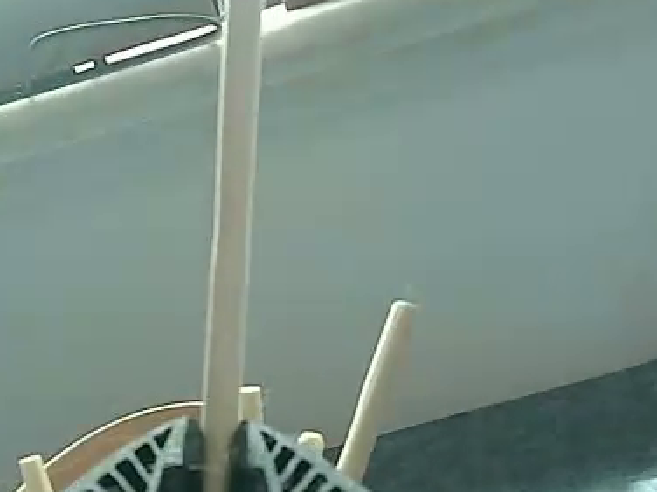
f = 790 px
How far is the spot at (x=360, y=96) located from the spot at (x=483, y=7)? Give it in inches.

3.0 in

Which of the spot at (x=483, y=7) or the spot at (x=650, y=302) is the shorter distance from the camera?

The spot at (x=483, y=7)

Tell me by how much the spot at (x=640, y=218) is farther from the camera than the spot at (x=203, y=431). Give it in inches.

13.7 in

